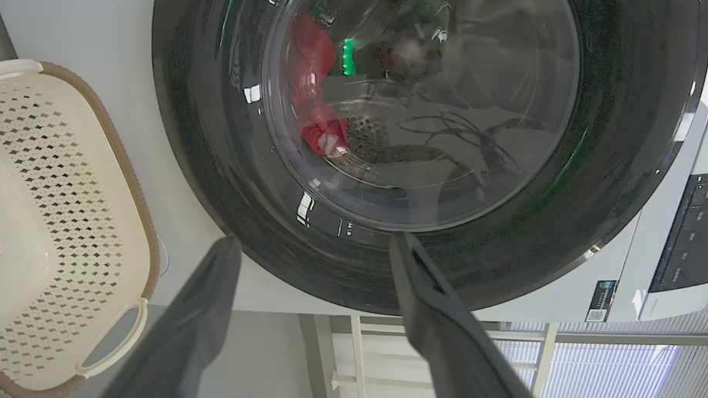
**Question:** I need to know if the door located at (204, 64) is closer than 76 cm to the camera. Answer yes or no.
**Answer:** Yes.

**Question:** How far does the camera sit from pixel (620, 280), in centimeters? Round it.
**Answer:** 43 cm.

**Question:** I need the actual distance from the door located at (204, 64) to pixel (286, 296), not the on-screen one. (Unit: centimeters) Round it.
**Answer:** It comes to 30 cm.

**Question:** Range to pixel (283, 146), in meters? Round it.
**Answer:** Roughly 0.39 m.

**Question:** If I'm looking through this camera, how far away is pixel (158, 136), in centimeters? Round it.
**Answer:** It's about 39 cm away.

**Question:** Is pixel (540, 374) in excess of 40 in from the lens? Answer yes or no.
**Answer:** Yes.

